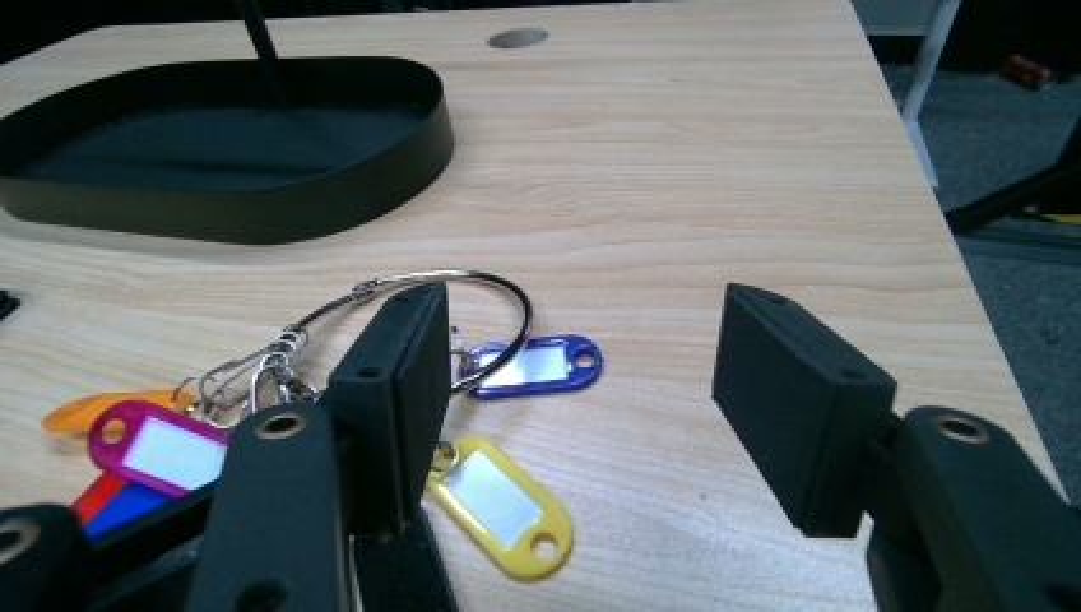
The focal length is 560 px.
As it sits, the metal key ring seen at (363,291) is 0.018 m tall.
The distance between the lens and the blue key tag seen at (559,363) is 0.181 m.
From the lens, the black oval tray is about 0.339 m away.
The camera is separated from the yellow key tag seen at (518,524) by 0.144 m.
